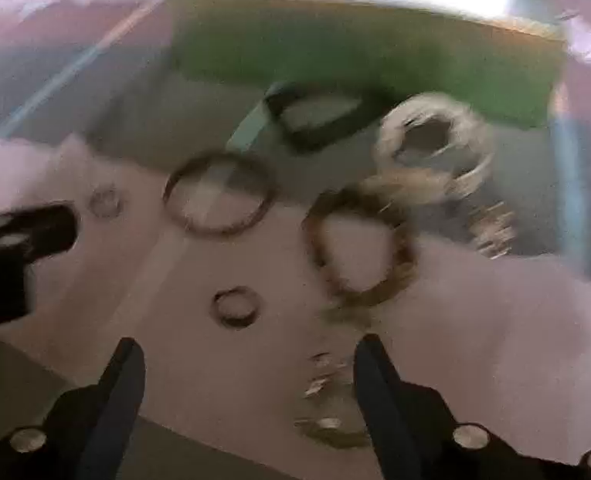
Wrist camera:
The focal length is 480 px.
Checking: how far is the spot at pixel column 513, row 34 from my camera right now? I need it in centimeters. Number only. -> 24.7
Which one is closer up, the spot at pixel column 491, row 339 or the green box located at column 375, row 63? -> spot at pixel column 491, row 339
Depth reading at the spot at pixel column 87, row 324? I need it in centimeters. Number only. -> 20.0
the depth at the spot at pixel column 222, row 168? I need it in centimeters. Number only. -> 27.0
The spot at pixel column 45, row 385 from the green box located at column 375, row 63, distance? I need it in centimeters. Number only. -> 26.5
need distance the spot at pixel column 513, row 34 to the spot at pixel column 54, row 395
I need it in centimeters. Number only. -> 31.0
So how far is the spot at pixel column 222, row 168 from the spot at pixel column 198, row 273? I need it in centimeters. Number only. -> 7.6
